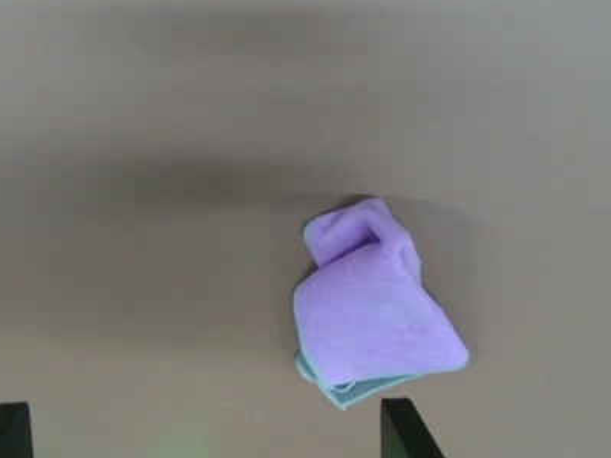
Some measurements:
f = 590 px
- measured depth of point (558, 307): 0.439 m
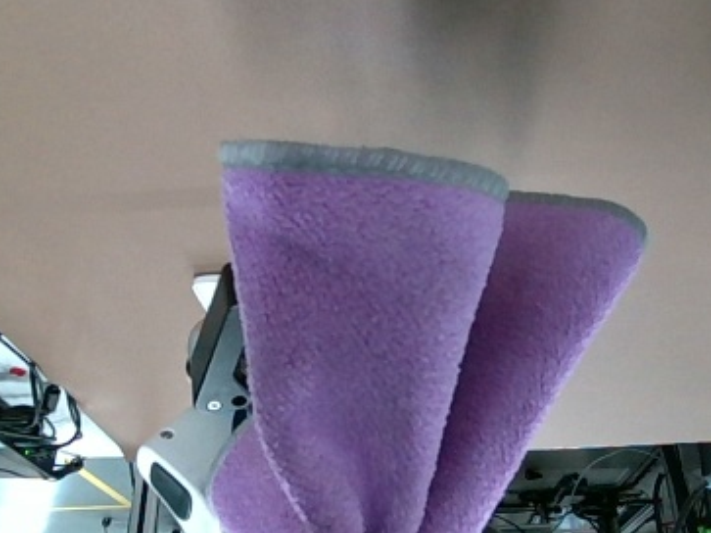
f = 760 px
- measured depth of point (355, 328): 0.158 m
